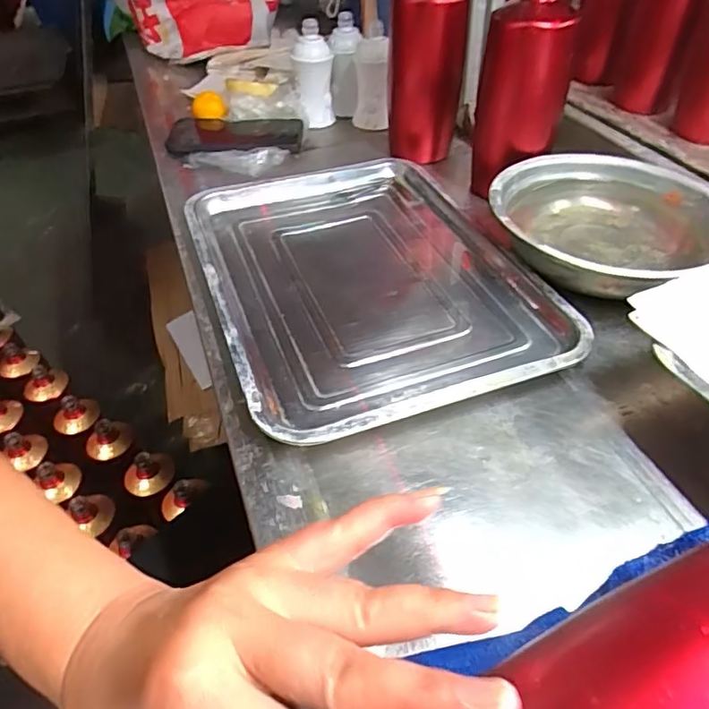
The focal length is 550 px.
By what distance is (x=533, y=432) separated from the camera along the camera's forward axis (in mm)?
369

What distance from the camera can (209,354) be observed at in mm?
420

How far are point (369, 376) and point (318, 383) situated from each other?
0.04 metres

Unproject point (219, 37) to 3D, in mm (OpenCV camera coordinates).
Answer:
(-248, -585, 1021)

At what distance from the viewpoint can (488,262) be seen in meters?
0.49

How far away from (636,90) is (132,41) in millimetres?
961

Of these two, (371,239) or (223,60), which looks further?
(223,60)

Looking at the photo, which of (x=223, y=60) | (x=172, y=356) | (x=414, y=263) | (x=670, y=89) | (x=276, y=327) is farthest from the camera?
(x=172, y=356)

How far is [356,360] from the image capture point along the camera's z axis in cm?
41.9

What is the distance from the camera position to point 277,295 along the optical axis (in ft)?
1.55

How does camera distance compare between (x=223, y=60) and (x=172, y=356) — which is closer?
(x=223, y=60)

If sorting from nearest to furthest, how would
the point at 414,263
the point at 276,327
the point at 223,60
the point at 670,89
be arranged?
the point at 276,327 < the point at 414,263 < the point at 670,89 < the point at 223,60

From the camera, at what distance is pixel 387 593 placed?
192 mm

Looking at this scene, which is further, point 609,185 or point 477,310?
point 609,185

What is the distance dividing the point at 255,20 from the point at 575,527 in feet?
3.47

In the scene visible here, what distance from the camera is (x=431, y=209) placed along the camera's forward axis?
0.57m

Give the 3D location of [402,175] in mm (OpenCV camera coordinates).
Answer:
(53, -198, 610)

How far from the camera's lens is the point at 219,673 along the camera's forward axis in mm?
159

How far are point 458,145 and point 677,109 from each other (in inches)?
10.25

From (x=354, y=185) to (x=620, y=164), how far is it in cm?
27.2

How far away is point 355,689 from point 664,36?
2.550ft

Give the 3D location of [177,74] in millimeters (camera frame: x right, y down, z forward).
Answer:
(-306, -484, 958)

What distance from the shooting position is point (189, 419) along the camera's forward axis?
114.5 cm
